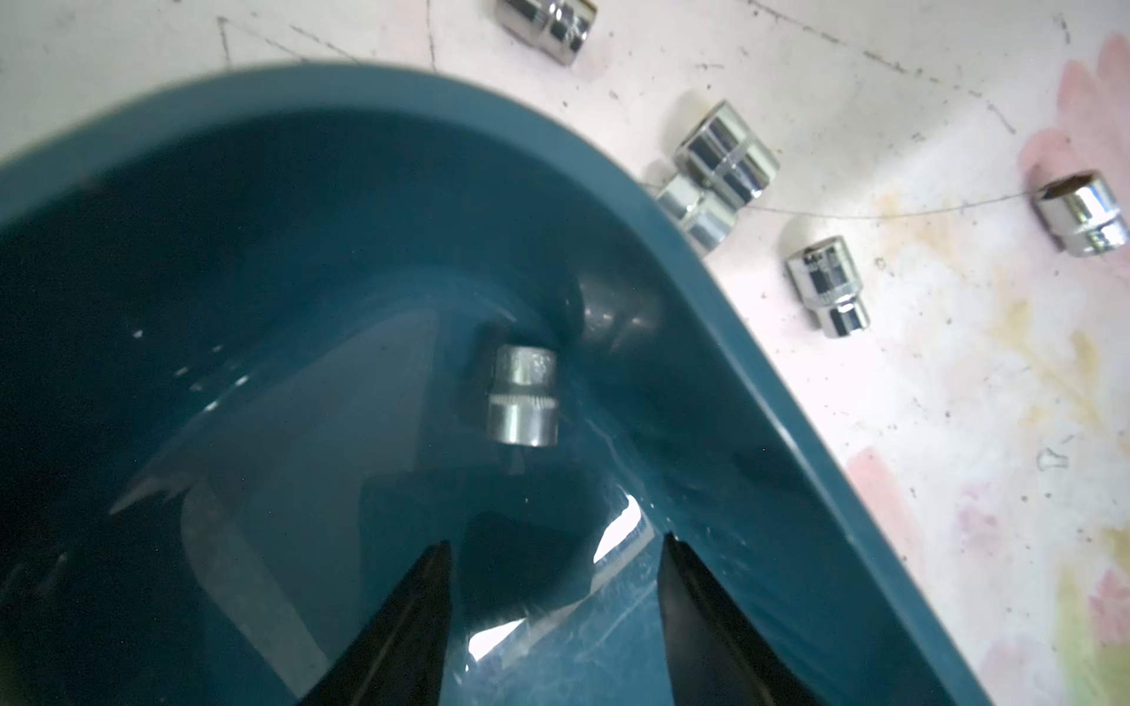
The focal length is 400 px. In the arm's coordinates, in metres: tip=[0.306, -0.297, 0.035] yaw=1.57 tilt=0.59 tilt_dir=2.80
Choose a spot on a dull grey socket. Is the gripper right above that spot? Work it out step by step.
Dull grey socket: pixel (519, 403)
Going straight down, the gripper lands at: (543, 537)
Error right in the picture ≈ -0.009 m
Error up in the picture ≈ 0.036 m
Picture right, in the arm's axes = (cos(yaw), sin(yaw)) = (cos(1.57), sin(1.57)) = (0.001, 1.000)
Picture up, in the arm's axes = (-sin(yaw), cos(yaw)) = (-1.000, 0.001)
Move = error right × picture right + error up × picture up = -0.009 × (0.001, 1.000) + 0.036 × (-1.000, 0.001) = (-0.036, -0.009) m
Target = tip + move = (0.306, -0.297) + (-0.036, -0.009) = (0.270, -0.306) m
Length of the move = √((-0.036)² + (-0.009)²) = 0.037 m
Lined up (within 0.02 m)? 0.037 ≥ 0.02, so no
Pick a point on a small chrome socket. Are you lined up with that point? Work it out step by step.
Small chrome socket: pixel (821, 268)
Going straight down, the gripper lands at: (543, 537)
Error right in the picture ≈ 0.088 m
Error up in the picture ≈ 0.075 m
Picture right, in the arm's axes = (cos(yaw), sin(yaw)) = (cos(1.57), sin(1.57)) = (0.001, 1.000)
Picture up, in the arm's axes = (-sin(yaw), cos(yaw)) = (-1.000, 0.001)
Move = error right × picture right + error up × picture up = 0.088 × (0.001, 1.000) + 0.075 × (-1.000, 0.001) = (-0.075, 0.088) m
Target = tip + move = (0.306, -0.297) + (-0.075, 0.088) = (0.231, -0.209) m
Length of the move = √((-0.075)² + 0.088²) = 0.116 m
Lined up (within 0.02 m)? 0.116 ≥ 0.02, so no
